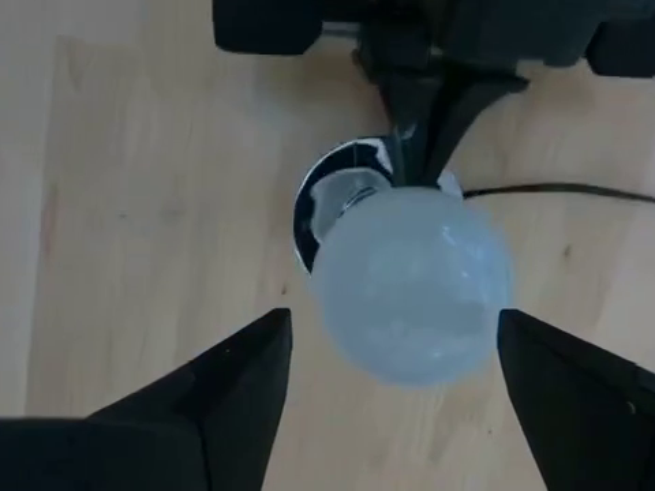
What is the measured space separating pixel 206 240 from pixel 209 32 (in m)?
0.117

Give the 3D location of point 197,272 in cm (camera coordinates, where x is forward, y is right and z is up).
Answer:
(26.9, -7.7, -1.6)

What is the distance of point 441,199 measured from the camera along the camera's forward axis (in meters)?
0.135

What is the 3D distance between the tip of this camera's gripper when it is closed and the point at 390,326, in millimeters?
21

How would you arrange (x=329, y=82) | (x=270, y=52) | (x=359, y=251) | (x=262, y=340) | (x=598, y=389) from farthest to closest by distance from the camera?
(x=329, y=82) → (x=270, y=52) → (x=359, y=251) → (x=262, y=340) → (x=598, y=389)

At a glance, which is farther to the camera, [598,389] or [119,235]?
[119,235]

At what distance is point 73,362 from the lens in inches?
10.93

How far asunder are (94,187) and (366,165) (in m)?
0.156

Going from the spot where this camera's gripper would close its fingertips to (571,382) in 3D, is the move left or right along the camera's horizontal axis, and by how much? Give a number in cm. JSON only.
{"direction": "right", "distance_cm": 2.5}

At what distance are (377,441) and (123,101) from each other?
259 mm

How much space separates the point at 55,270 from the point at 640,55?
320 millimetres

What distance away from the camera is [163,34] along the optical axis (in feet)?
0.814

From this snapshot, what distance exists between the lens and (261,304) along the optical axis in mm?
273

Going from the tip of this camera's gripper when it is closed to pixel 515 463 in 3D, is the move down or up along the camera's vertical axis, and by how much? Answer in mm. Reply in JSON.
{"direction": "down", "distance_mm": 129}

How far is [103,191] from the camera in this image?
261 mm

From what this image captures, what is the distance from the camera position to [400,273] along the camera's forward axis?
0.128m

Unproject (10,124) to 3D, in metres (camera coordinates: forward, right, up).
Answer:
(0.256, -0.177, 0.068)

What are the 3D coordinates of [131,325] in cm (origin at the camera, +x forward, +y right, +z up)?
(27.4, -11.8, -4.8)

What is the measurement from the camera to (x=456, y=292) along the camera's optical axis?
127 mm

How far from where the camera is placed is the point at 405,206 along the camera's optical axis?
0.133 metres

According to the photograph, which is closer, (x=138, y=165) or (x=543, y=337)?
(x=543, y=337)

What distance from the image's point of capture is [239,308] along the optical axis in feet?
0.896

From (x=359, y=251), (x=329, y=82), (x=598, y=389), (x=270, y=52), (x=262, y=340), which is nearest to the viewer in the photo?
(x=598, y=389)

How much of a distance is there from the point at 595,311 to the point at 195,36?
0.292 meters

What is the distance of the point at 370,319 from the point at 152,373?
201 mm

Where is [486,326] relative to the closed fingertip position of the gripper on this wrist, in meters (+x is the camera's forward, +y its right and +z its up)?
(0.020, 0.031, -0.005)

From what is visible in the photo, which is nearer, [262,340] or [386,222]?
[262,340]
